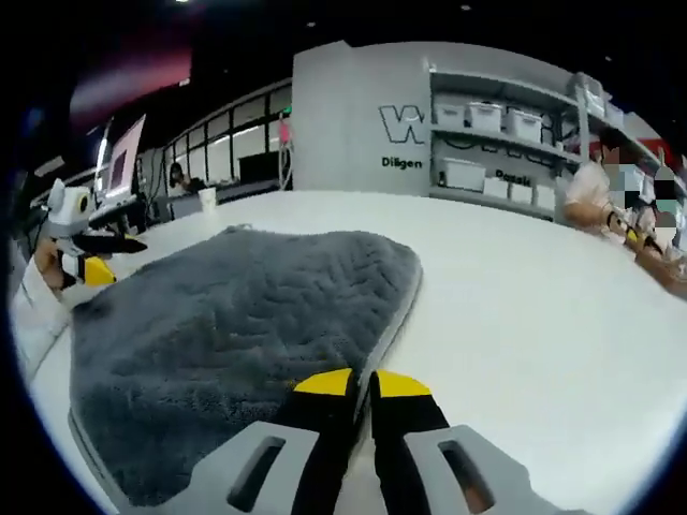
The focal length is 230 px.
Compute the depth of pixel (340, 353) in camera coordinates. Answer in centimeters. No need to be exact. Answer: roughly 13 cm
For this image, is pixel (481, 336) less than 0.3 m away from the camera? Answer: yes
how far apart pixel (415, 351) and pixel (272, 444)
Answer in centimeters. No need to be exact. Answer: roughly 11 cm
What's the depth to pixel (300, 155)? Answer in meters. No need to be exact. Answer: roughly 2.41 m
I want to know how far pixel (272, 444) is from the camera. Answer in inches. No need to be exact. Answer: roughly 2 in
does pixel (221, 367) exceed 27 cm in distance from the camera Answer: no
